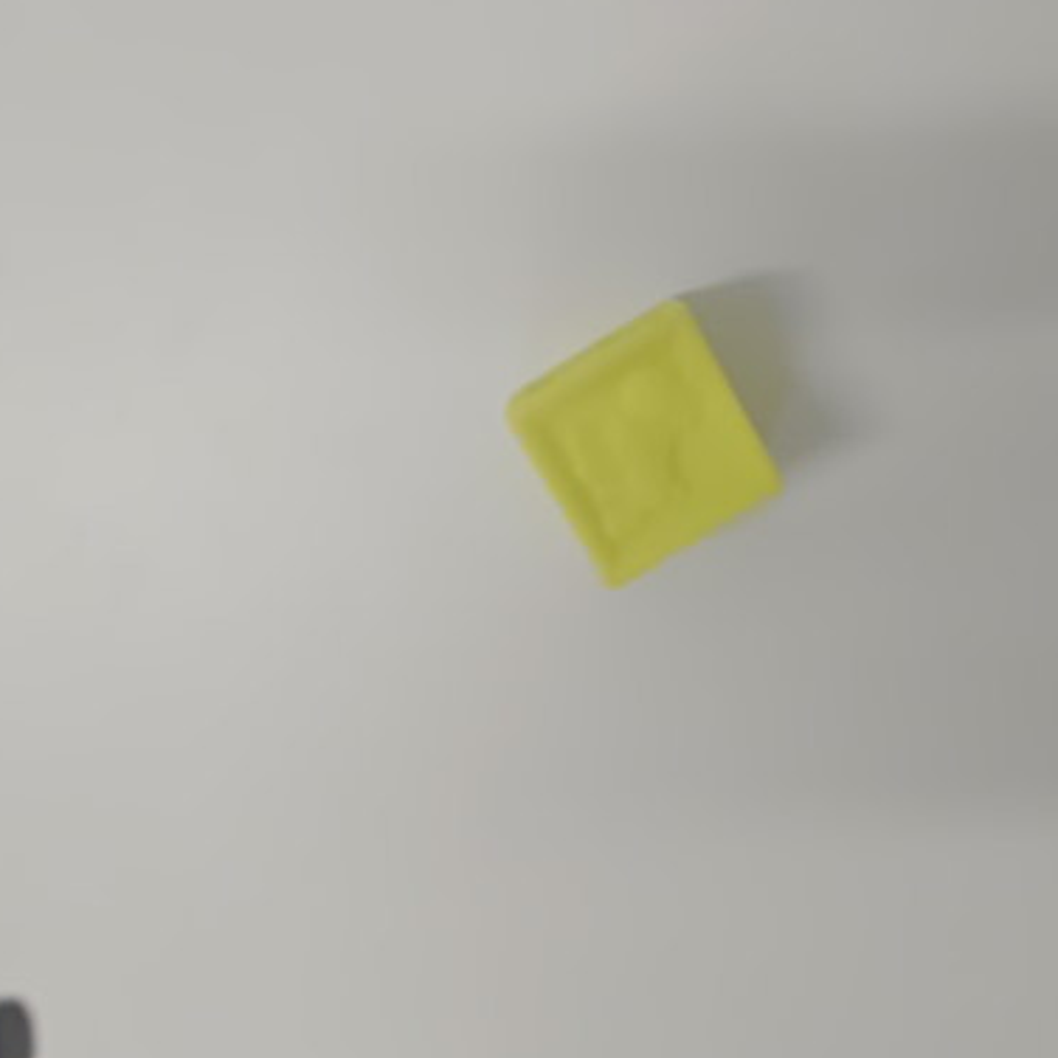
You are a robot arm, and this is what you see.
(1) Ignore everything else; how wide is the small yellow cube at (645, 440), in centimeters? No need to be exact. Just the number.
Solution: 5
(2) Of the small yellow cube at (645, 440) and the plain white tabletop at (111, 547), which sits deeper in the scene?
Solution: plain white tabletop
